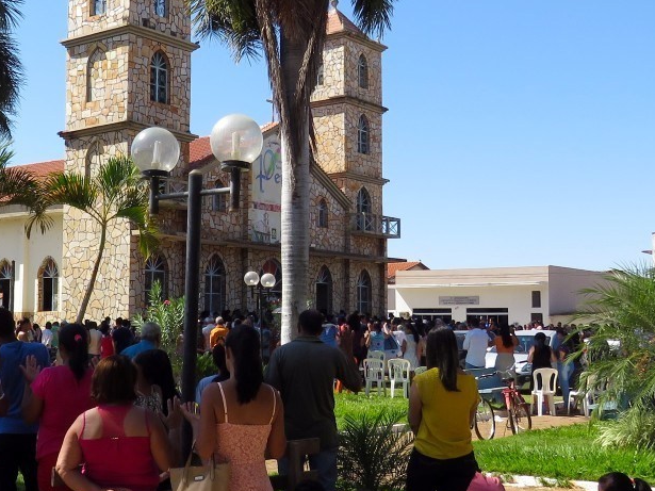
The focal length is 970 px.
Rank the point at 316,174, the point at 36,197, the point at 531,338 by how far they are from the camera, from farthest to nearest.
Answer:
the point at 316,174, the point at 531,338, the point at 36,197

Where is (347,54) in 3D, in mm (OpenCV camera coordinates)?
(781, -8241, 42221)

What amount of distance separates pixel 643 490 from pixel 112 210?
87.0ft

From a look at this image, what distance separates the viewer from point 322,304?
4155 cm

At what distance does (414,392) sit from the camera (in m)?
6.10

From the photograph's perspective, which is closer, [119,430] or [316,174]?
[119,430]

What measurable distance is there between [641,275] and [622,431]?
5.97 ft

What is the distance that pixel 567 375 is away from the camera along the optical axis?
16.7 m

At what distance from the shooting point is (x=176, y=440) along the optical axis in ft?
18.4

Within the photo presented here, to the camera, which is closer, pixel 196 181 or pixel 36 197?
pixel 196 181

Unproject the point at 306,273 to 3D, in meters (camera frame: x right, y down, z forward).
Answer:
(-0.36, 0.42, 15.00)

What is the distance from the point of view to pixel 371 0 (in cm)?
1578

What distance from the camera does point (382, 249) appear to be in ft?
146

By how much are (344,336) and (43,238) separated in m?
18.4

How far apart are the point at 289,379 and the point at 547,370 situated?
38.9ft

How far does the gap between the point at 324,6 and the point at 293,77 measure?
4.07ft

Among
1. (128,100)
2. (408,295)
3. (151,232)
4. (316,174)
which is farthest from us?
(408,295)

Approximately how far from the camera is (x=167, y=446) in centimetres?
436

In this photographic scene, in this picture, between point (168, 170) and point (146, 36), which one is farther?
point (146, 36)

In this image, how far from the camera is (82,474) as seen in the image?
14.2 ft

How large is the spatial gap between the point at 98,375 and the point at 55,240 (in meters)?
31.8

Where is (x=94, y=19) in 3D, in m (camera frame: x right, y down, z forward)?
(-8.24, -7.97, 33.43)

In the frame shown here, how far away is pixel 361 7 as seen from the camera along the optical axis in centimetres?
1594
